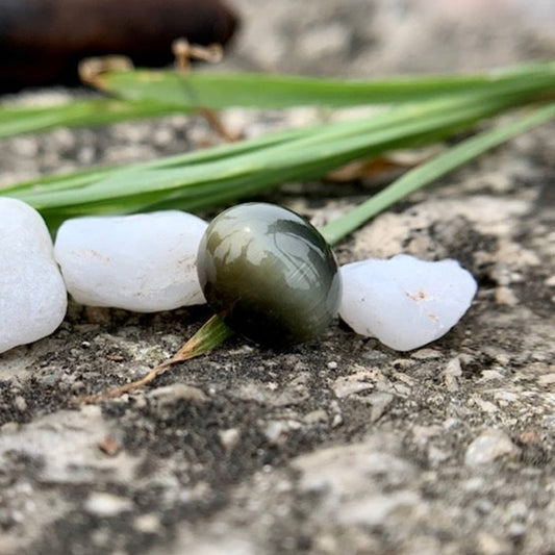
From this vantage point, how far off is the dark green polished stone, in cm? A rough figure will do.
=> 14 centimeters.
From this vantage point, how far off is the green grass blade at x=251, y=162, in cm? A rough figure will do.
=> 17 centimeters.
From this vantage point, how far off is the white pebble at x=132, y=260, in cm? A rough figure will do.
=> 15 centimeters.
